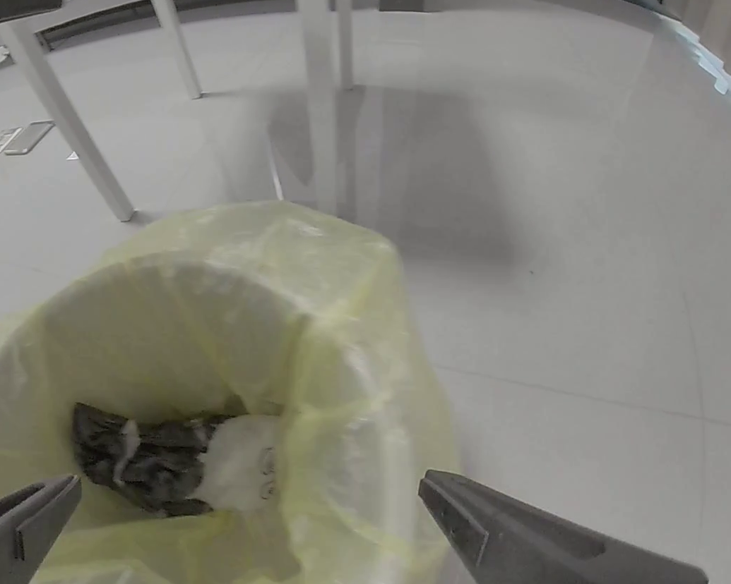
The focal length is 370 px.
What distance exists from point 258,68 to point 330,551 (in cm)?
92.4

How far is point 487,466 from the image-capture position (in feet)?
1.159

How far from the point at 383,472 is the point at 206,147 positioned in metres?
0.643

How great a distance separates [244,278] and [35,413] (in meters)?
0.153

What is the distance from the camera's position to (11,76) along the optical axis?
93.8 centimetres

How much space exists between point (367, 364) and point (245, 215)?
10.6 centimetres

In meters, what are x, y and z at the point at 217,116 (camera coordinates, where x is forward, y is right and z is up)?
(0.651, -0.279, 0.360)

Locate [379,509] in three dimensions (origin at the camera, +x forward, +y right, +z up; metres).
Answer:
(0.121, 0.009, -0.076)

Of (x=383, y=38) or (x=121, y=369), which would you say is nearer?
(x=121, y=369)

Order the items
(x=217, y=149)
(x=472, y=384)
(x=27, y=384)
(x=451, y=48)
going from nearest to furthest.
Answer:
(x=27, y=384) → (x=472, y=384) → (x=217, y=149) → (x=451, y=48)

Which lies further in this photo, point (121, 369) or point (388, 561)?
point (121, 369)

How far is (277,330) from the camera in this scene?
0.557 feet

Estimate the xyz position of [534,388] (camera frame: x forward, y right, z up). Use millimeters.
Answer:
(398, 189, -102)

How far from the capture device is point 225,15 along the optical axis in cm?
99.8

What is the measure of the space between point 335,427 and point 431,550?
0.198 feet

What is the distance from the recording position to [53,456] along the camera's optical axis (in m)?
0.156

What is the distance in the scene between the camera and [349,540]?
0.120m

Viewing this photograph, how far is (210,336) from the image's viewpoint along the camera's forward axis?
20.0 cm

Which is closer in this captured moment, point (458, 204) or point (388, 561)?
point (388, 561)

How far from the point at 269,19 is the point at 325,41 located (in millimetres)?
925

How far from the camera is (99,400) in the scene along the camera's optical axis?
0.195 metres

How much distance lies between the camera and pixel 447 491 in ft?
0.291

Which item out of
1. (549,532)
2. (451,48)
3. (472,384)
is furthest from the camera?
(451,48)
